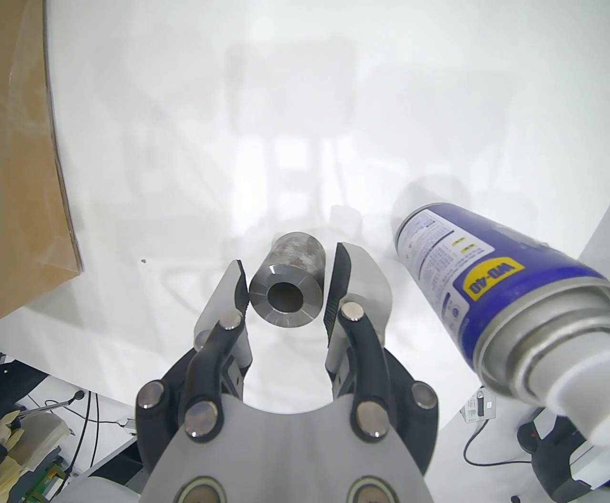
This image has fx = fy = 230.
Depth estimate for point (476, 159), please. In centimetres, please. About 12 cm from the camera.
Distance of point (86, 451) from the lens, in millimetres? Its depth is about 1720 mm.
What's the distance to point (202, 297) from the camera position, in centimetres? It's roughly 19 cm from the lens.
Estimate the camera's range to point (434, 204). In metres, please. The camera is 0.13 m from point (434, 204).
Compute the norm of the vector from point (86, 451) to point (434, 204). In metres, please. Around 2.84 m, point to point.
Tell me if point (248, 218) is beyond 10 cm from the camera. yes
